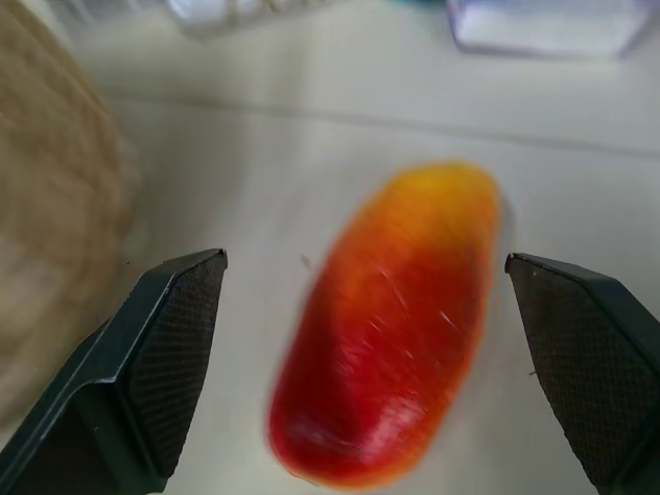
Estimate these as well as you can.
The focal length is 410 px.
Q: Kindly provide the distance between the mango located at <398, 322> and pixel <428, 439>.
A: around 3.6 centimeters
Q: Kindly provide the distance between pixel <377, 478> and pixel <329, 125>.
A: around 16.1 centimeters
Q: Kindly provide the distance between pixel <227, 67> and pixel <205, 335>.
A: around 20.2 centimeters
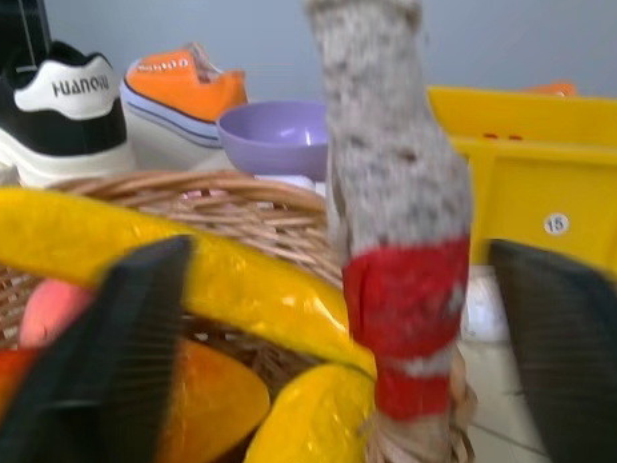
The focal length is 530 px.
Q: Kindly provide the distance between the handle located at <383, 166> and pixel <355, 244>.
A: around 1.4 centimeters
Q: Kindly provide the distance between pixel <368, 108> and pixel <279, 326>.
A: around 12.2 centimeters
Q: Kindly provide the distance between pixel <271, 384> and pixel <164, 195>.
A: around 9.2 centimeters
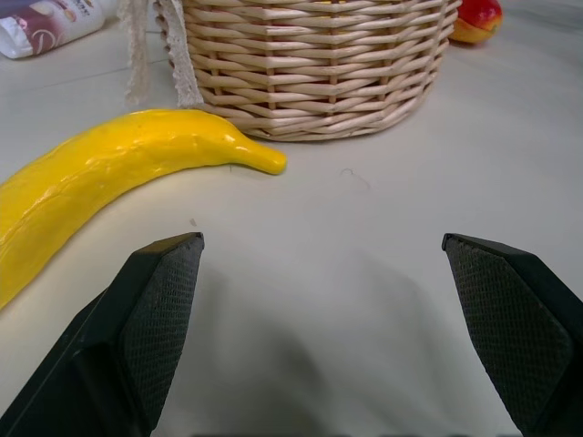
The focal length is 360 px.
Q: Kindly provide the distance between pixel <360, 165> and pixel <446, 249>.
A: around 10.5 centimeters
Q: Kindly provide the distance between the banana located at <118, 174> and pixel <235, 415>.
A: around 11.7 centimeters
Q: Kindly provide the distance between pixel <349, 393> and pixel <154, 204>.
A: around 12.0 centimeters
